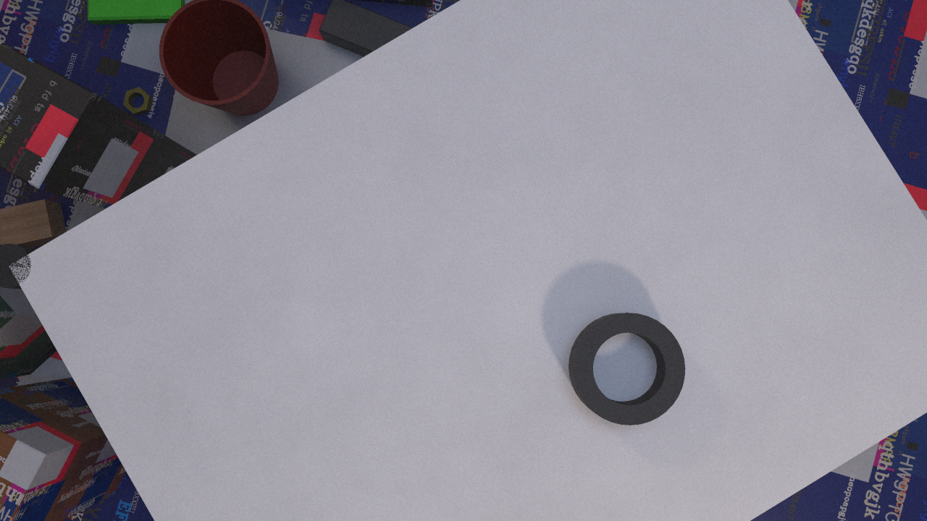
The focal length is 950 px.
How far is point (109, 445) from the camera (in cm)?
67.6
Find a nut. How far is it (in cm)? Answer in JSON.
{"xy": [130, 99], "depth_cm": 76.7}
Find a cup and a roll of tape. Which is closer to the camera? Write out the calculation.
Cup: pixel (219, 56), depth ≈ 76.4 cm
Roll of tape: pixel (662, 383), depth ≈ 41.9 cm
Depths: 41.9 < 76.4
Answer: roll of tape
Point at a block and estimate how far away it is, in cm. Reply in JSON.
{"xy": [358, 27], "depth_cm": 74.6}
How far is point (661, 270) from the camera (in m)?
0.44
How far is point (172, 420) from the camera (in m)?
0.44
